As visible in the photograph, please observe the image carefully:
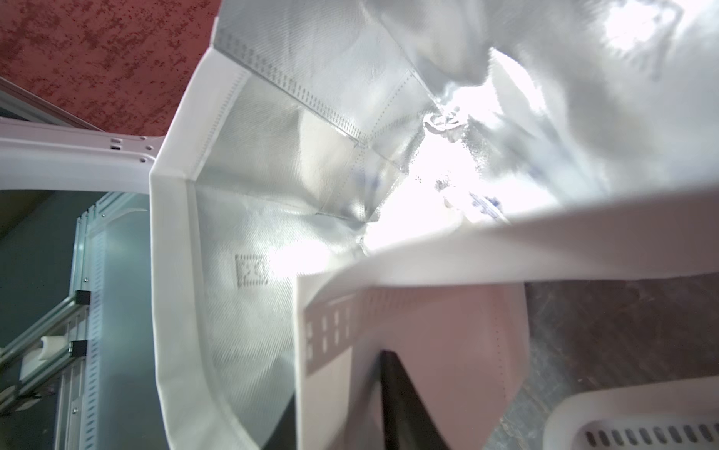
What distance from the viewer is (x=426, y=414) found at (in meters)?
0.067

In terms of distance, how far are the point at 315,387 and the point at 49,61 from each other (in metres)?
0.693

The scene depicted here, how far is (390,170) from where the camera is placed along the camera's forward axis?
0.300 meters

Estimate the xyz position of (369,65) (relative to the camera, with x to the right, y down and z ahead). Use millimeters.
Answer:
(8, -123, 212)

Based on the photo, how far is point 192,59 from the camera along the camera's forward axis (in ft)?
1.649

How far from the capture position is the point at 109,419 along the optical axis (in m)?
0.451

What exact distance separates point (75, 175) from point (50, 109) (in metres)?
0.390

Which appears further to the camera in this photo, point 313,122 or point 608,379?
point 608,379

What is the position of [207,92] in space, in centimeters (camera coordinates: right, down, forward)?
(-9.2, -7.5, 15.2)

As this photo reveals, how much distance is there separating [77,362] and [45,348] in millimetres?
104

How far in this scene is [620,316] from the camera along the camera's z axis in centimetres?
25.4

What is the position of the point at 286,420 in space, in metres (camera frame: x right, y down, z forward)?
(-0.018, 0.045, 0.064)

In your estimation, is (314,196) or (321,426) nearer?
(321,426)

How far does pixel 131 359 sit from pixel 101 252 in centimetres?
29.5

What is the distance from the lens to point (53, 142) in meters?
0.246

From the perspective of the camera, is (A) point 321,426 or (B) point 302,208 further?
(B) point 302,208

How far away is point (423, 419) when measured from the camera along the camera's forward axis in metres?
0.065

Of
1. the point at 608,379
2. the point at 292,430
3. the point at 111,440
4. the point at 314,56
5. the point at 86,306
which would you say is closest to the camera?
the point at 292,430

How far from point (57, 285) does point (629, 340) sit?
1.092 meters

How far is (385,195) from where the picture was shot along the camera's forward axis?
1.015 feet

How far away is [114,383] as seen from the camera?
468 millimetres

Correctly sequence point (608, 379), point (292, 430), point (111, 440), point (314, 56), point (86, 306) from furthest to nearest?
1. point (86, 306)
2. point (111, 440)
3. point (608, 379)
4. point (314, 56)
5. point (292, 430)

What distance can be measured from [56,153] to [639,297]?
574mm
